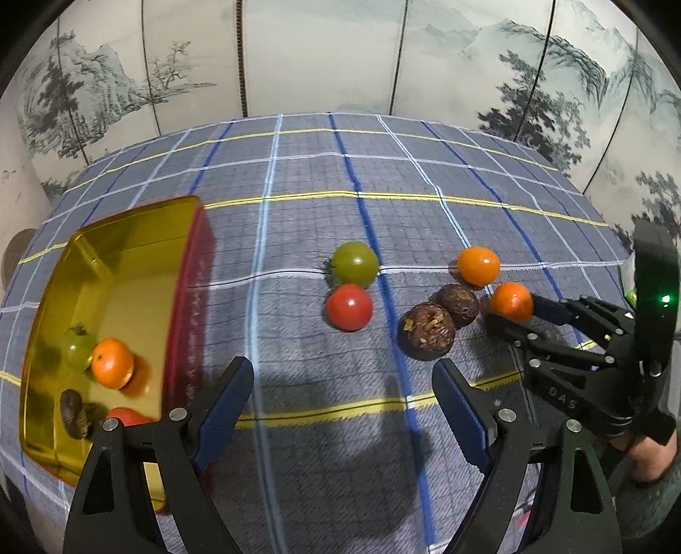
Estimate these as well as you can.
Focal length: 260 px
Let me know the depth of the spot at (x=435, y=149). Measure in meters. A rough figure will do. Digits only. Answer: 0.39
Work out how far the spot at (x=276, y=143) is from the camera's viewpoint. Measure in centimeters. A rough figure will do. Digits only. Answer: 36
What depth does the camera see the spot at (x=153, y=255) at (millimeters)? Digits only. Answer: 211
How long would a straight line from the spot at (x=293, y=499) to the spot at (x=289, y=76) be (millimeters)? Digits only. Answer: 937
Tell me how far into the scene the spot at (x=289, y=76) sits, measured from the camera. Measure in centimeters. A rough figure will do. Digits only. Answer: 61
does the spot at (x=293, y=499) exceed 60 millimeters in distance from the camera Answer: Yes
